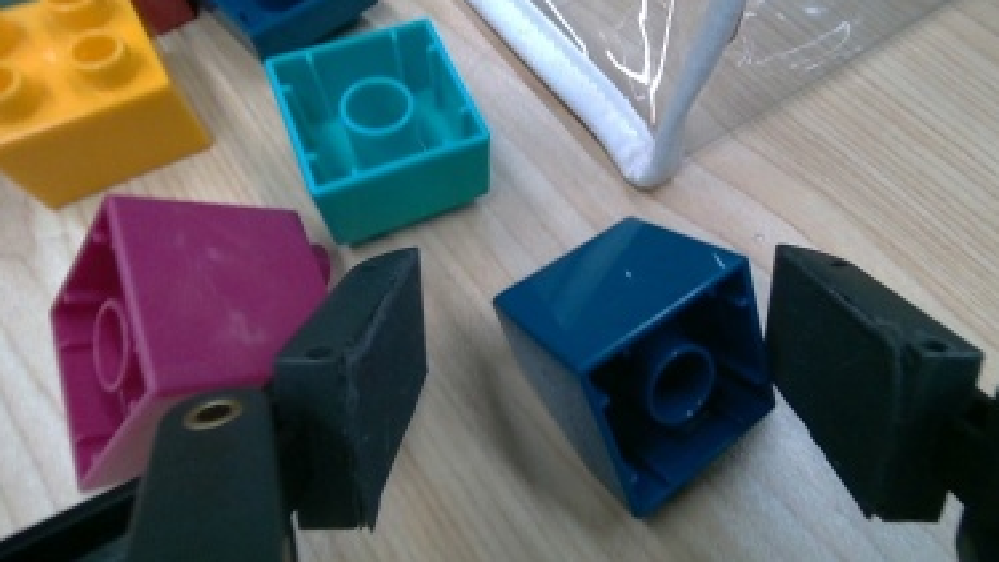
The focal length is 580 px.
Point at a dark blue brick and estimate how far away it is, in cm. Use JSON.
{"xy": [638, 360], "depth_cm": 8.0}
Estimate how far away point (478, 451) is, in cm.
10.0
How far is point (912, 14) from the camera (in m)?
0.161
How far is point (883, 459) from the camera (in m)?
0.064
